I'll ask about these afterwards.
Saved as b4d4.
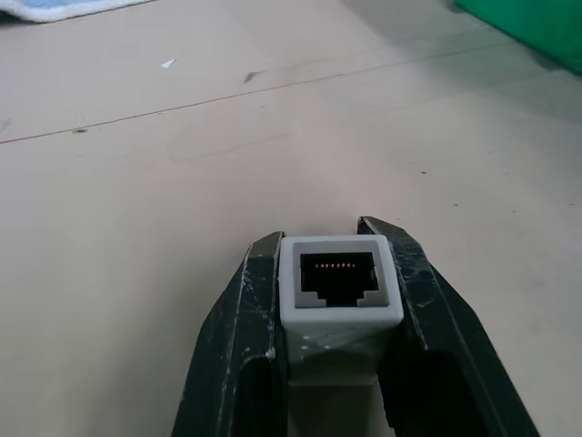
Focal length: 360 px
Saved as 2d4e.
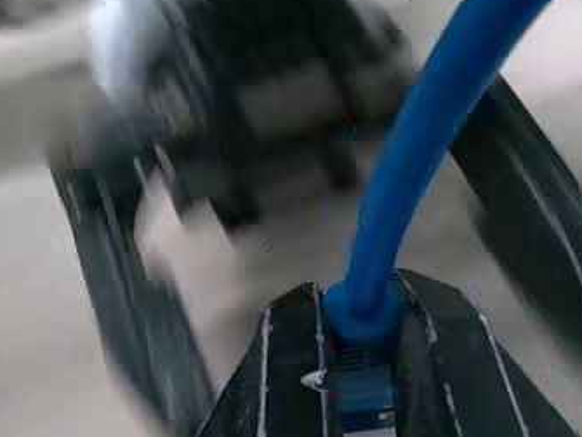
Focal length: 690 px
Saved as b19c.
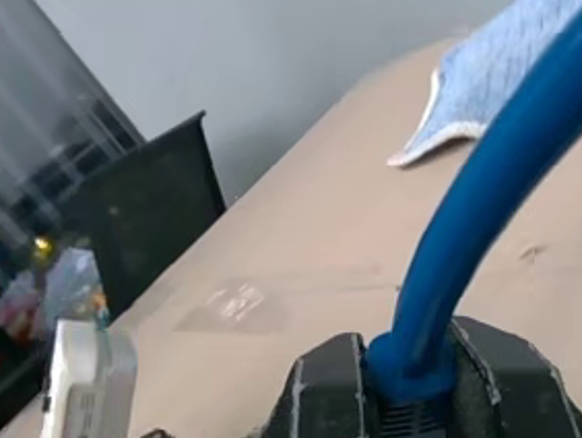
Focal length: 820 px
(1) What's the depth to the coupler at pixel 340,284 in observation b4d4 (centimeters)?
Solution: ~7.5 cm
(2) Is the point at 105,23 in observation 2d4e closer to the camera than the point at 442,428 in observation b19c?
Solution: No
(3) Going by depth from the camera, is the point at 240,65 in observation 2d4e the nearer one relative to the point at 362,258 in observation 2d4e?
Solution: No
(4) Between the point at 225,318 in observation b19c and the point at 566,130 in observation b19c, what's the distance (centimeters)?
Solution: ~49.6 cm
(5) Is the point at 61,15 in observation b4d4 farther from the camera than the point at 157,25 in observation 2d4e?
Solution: Yes
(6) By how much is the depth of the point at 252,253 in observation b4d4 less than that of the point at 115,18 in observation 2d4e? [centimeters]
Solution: 6.1 cm
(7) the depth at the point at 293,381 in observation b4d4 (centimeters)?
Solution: ~7.4 cm
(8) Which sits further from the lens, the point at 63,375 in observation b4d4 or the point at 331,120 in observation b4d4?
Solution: The point at 331,120 in observation b4d4
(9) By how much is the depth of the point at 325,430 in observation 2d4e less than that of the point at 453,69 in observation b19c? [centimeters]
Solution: 53.0 cm
